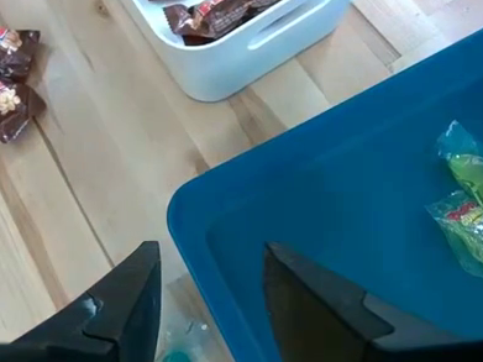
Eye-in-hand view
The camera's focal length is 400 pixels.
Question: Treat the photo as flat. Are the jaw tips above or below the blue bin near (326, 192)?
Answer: below

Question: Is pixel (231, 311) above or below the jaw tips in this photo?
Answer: below

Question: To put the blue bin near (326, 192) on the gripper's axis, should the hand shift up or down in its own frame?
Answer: down

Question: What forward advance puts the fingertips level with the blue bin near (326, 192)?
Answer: 13.5 centimeters

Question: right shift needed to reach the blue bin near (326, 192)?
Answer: yep

